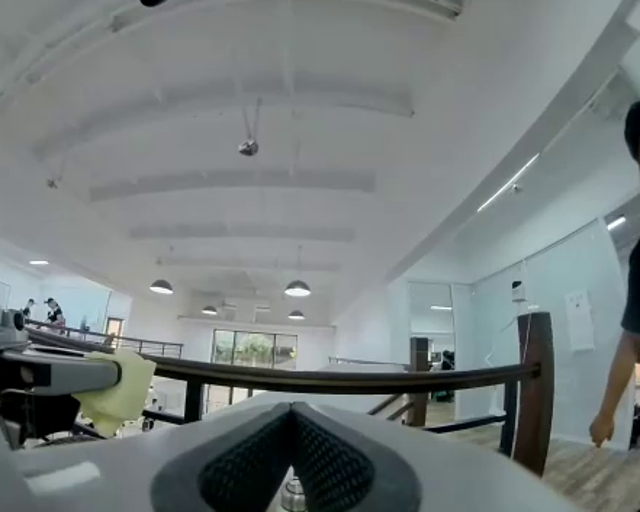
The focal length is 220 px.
- Given 2 metres, is the surface at (180, 250) nearer the camera than that? (Y/N)
- N
- Guess how far the surface at (333, 374) is from the lens. (in m)
- around 0.7 metres
- Q: distance between the surface at (111, 141) and the surface at (109, 416) in m?
- around 4.2 metres
- Which one is less deep in the scene, the surface at (116, 142) or the surface at (109, 416)?
- the surface at (109, 416)
